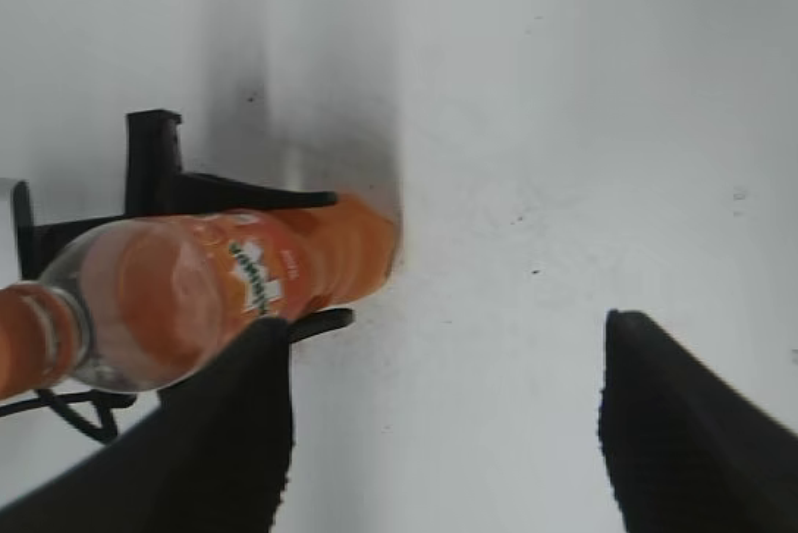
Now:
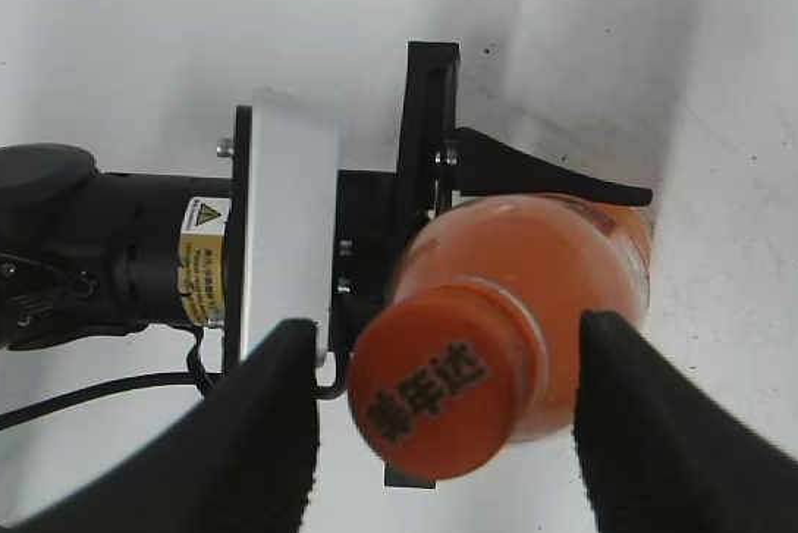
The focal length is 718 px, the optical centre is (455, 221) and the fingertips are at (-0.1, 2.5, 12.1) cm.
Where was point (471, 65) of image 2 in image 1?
[240, 113]
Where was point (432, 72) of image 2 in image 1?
[149, 134]
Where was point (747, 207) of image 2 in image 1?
[464, 187]
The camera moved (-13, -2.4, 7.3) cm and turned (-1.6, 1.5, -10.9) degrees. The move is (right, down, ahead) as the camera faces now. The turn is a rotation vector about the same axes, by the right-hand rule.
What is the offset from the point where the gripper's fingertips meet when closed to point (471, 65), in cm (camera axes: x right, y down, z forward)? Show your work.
Match in image 1: (240, 113)
Lens distortion: small
Corrected for the turn = (240, 113) rotated by (1.6, -1.5, 10.9) degrees = (245, 50)
Disparity in x = 245 − 471 = -226 px
Pixels from centre = 245 − 455 = -210 px
Depth = (focal length × move right − pixels from centre × move ahead) ÷ disparity = (718 × (-13) − (-210) × 7.3) ÷ (-226) = (-9334 − (-1533)) ÷ (-226) = -7801 ÷ (-226) = 34.5 cm
Right of the camera = (x − centre x) × depth ÷ focal length = (471 − 455) × 34.5 ÷ 718 = 0.8 cm
Down from the camera = (y − centre y) × depth ÷ focal length = (65 − 221) × 34.5 ÷ 718 = -7.5 cm
Offset = (right, down, depth) − fingertips = (0.8, -7.5, 34.5) − (-0.1, 2.5, 12.1) = (0.9, -10.0, 22.4) cm
Would the fingertips close on that exact spot? no
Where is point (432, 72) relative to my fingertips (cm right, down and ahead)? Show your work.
Match in image 1: (149, 134)
Lens distortion: small
Corrected for the turn = (149, 134) rotated by (1.6, -1.5, 10.9) degrees = (149, 53)
Disparity in x = 149 − 432 = -283 px
Pixels from centre = 149 − 455 = -306 px
Depth = (focal length × move right − pixels from centre × move ahead) ÷ disparity = (718 × (-13) − (-306) × 7.3) ÷ (-283) = (-9334 − (-2233.8)) ÷ (-283) = -7100.2 ÷ (-283) = 25.1 cm
Right of the camera = (x − centre x) × depth ÷ focal length = (432 − 455) × 25.1 ÷ 718 = -0.8 cm
Down from the camera = (y − centre y) × depth ÷ focal length = (72 − 221) × 25.1 ÷ 718 = -5.2 cm
Offset = (right, down, depth) − fingertips = (-0.8, -5.2, 25.1) − (-0.1, 2.5, 12.1) = (-0.7, -7.7, 13.0) cm
Would the fingertips close on that exact spot? no
